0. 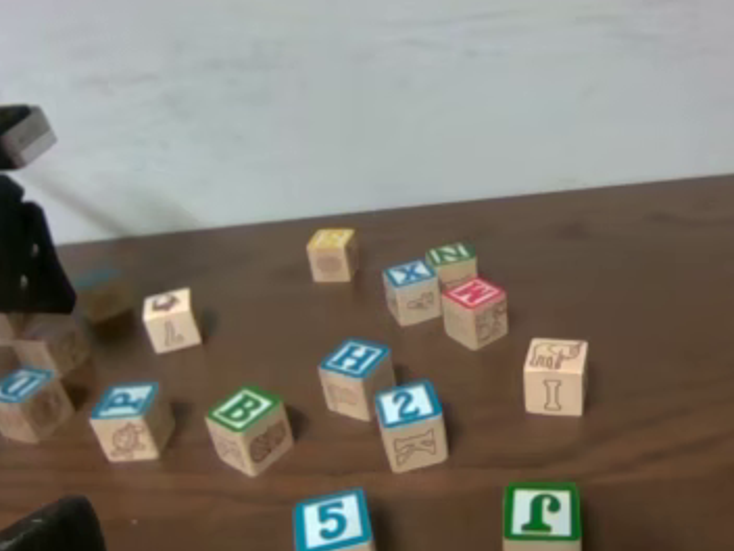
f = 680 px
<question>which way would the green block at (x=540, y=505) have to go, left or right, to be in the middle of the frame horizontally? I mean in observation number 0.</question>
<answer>Left</answer>
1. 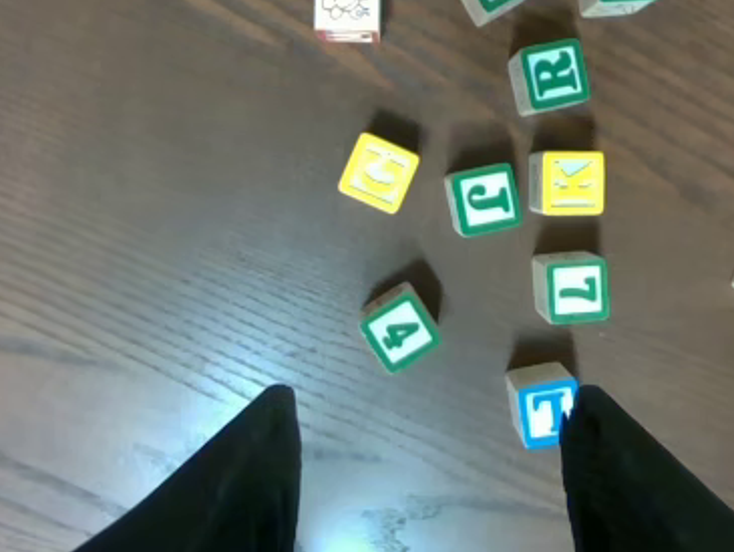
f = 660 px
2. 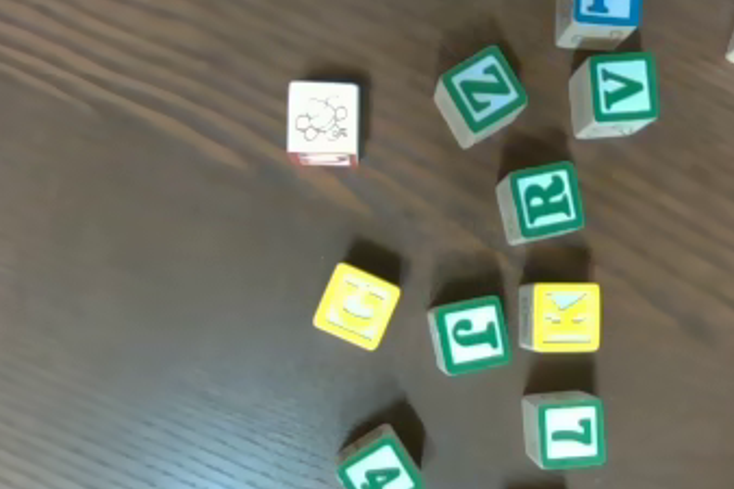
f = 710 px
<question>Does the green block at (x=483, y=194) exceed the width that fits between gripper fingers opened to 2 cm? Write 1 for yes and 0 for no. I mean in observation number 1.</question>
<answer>1</answer>
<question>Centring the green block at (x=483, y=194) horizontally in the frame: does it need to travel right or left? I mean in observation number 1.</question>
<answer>Left</answer>
